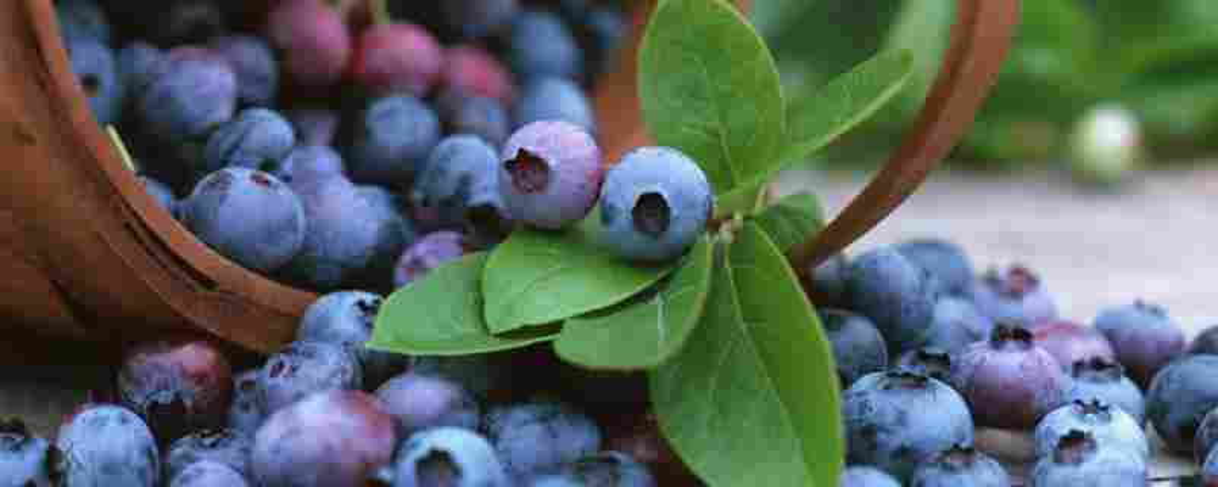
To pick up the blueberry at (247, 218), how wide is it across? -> Best guess: 15 millimeters.
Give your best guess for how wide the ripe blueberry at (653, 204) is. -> Something like 14 millimeters.
